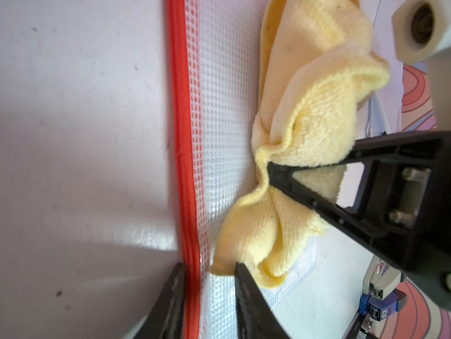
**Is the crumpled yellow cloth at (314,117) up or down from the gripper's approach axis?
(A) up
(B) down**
(A) up

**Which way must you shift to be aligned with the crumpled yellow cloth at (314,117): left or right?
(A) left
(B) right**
(B) right

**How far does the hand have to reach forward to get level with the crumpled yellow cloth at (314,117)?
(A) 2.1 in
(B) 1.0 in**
(B) 1.0 in

